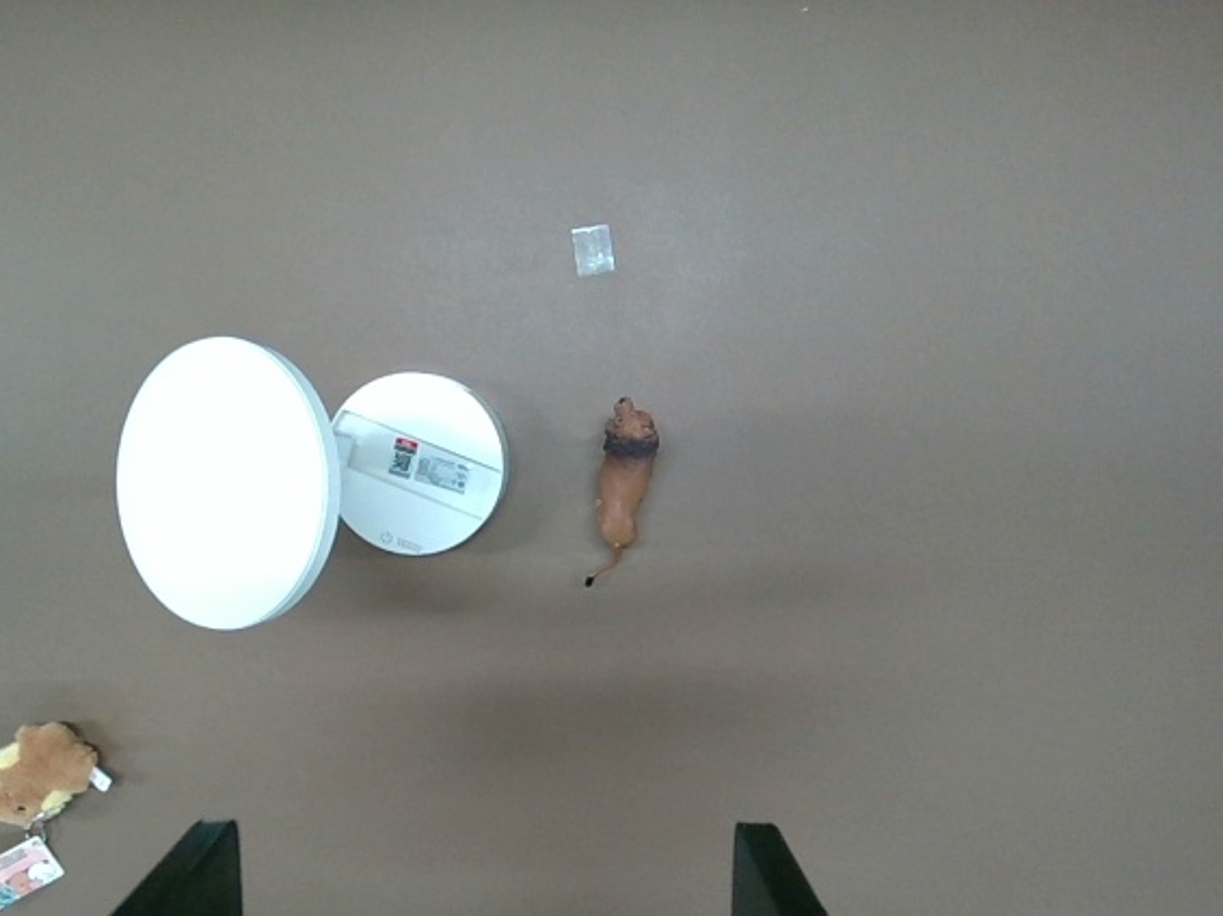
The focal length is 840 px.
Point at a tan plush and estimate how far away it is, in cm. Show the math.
Pixel: (29, 780)
Endpoints: (9, 744), (64, 805)
Apparent size = sqrt((64 - 9)^2 + (805 - 744)^2) = 82 px
Actual size ≈ 5.7 cm
Depth = focal length * actual size / apparent size = 840 * 5.7 / 82 = 58.4 cm
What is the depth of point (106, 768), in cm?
62.0
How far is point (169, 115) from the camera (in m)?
0.545
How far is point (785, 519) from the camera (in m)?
0.560
